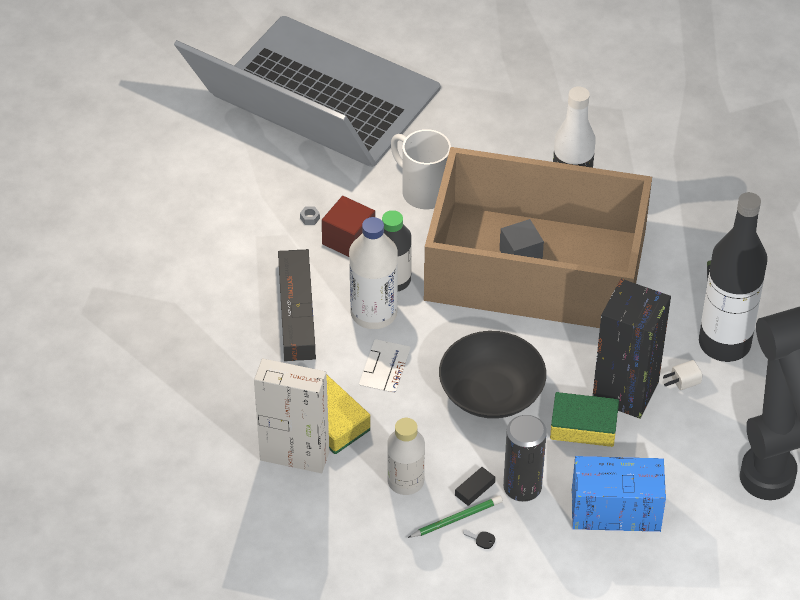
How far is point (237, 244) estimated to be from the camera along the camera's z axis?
344.1cm

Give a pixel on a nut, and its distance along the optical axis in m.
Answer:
(309, 212), 3.475 m

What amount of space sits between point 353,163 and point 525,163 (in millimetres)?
303

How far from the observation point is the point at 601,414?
3193 millimetres

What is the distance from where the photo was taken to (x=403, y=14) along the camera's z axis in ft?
12.340

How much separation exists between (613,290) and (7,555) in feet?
3.016

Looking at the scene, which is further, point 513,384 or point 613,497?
point 513,384

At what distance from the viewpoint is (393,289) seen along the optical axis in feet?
10.801

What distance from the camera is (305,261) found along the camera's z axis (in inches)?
132.85

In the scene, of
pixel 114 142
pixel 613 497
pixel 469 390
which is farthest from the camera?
pixel 114 142

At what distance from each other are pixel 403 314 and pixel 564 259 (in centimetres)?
26.0

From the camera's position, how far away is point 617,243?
11.285 ft

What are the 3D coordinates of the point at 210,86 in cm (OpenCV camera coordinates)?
(-29.5, -33.3, 359.5)

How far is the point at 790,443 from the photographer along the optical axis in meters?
3.064

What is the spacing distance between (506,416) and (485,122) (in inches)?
23.63

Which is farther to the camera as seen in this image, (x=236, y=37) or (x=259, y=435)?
(x=236, y=37)

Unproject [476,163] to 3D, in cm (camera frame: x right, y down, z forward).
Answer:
(11.3, -20.2, 340.6)

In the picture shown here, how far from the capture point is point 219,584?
305.7cm

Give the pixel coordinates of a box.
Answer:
[292,415]
